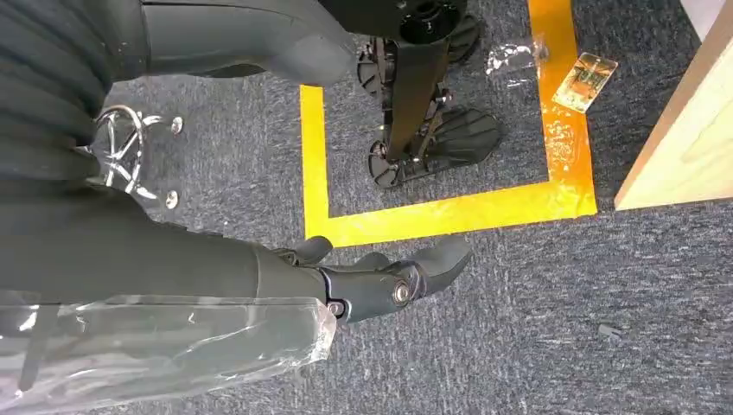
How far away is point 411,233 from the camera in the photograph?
2.145 feet

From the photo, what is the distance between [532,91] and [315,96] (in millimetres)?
431

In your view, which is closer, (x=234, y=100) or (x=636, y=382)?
(x=636, y=382)

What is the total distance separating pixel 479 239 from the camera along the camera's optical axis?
1.962ft

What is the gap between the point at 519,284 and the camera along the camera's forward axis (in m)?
0.562

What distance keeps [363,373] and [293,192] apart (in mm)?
384

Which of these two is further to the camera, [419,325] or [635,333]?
[419,325]

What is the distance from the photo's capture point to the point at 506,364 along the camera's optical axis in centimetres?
55.5

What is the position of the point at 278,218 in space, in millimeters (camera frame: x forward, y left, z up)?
(806, 189, -17)

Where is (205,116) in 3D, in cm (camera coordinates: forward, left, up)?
(96.8, 41.9, 24.5)

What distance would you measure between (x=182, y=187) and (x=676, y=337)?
3.386ft

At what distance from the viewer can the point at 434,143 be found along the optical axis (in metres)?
0.635

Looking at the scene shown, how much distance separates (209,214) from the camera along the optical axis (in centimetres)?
91.6

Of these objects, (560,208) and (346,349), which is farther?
(346,349)

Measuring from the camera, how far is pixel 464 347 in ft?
1.924

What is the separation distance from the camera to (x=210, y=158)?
36.96 inches

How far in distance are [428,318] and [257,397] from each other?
41.8 cm

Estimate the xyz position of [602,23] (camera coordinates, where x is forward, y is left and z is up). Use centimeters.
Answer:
(55.7, -35.6, 28.1)

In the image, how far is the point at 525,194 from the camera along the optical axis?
0.575 metres

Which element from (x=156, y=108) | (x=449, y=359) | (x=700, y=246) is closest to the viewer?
(x=700, y=246)

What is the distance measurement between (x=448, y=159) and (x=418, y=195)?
3.19 inches

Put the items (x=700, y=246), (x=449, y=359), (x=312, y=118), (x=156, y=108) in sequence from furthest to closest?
(x=156, y=108) → (x=312, y=118) → (x=449, y=359) → (x=700, y=246)

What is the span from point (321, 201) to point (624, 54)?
55.4 cm
